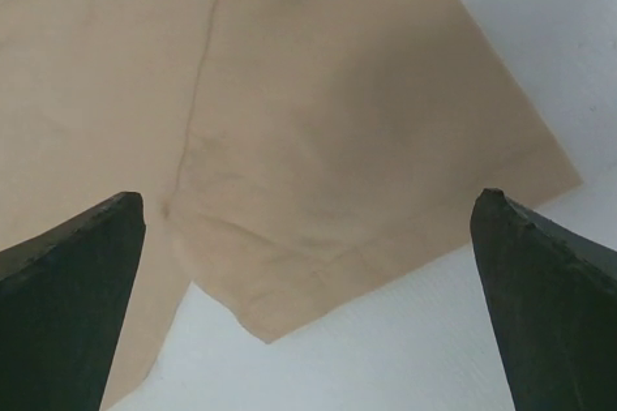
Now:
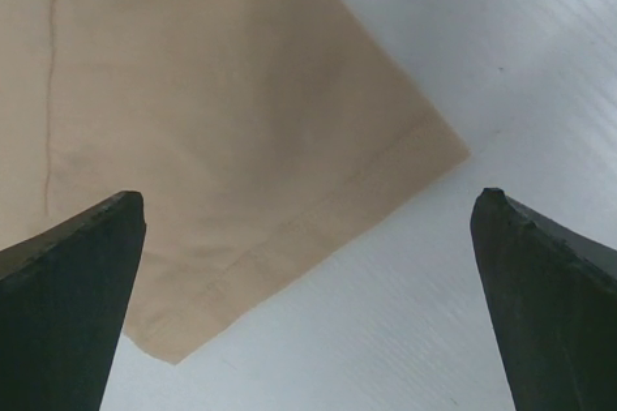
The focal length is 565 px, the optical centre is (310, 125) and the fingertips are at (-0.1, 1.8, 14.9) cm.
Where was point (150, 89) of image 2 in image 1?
[287, 87]
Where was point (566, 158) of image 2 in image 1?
out of view
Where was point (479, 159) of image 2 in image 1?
[591, 188]
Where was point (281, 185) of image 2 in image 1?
[394, 189]
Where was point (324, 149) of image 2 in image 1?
[440, 160]
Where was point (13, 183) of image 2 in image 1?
[152, 156]
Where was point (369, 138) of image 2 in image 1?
[485, 155]
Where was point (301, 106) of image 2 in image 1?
[425, 117]
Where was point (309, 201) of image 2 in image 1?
[419, 207]
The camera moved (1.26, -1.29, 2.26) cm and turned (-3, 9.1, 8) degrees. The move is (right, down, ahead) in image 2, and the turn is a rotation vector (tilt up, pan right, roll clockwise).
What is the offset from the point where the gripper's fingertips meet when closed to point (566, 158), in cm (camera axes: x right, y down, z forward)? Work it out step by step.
In image 1: out of view, so can't triangulate
Depth ≈ 20.3 cm
Right of the camera = (x - centre x) * depth / focal length = (566 - 310) * 20.3 / 565 = 9.2 cm
Down from the camera = (y - centre y) * depth / focal length = (158 - 125) * 20.3 / 565 = 1.2 cm
From the fingertips = (right, down, depth) - fingertips = (9.2, 1.2, 20.3) - (-0.1, 1.8, 14.9) = (9.3, -0.6, 5.4) cm
If I closed now, would that point be between the fingertips? no
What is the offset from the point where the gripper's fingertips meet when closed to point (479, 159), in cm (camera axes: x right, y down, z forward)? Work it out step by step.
In image 1: (591, 188)
Lens distortion: small
Without the rotation = (591, 188) rotated by (3, -9.1, -8) degrees = (490, 124)
Disparity in y = 124 - 159 = -35 px
Pixels from centre = 124 - 125 = -1 px
Depth = (focal length * move down - pixels from centre * move ahead) / disparity = (565 * (-1.29) - (-1) * 2.26) / (-35) = (-728.85 - (-2.26)) / (-35) = -726.59 / (-35) = 20.8 cm
Right of the camera = (x - centre x) * depth / focal length = (479 - 310) * 20.8 / 565 = 6.2 cm
Down from the camera = (y - centre y) * depth / focal length = (159 - 125) * 20.8 / 565 = 1.3 cm
From the fingertips = (right, down, depth) - fingertips = (6.2, 1.3, 20.8) - (-0.1, 1.8, 14.9) = (6.3, -0.5, 5.9) cm
If I closed now, would that point be between the fingertips? no
